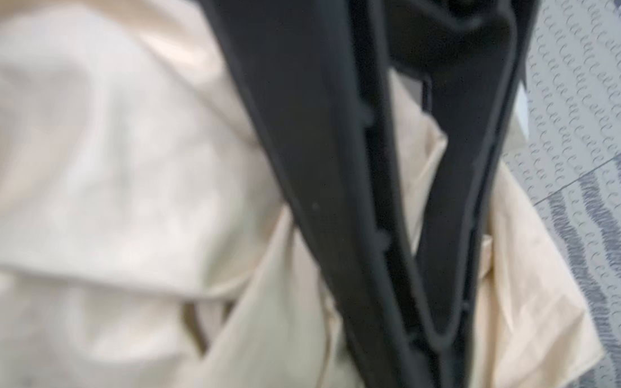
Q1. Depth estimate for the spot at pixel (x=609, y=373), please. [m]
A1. 0.463 metres.

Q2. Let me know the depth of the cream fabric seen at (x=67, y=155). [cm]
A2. 4.9 centimetres.

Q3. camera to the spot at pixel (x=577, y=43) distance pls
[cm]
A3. 56.5 centimetres.

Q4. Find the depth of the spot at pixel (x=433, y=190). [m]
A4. 0.067 metres.

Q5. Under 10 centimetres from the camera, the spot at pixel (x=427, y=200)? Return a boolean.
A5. True

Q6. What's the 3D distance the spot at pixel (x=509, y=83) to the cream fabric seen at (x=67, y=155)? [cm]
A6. 6.9 centimetres.

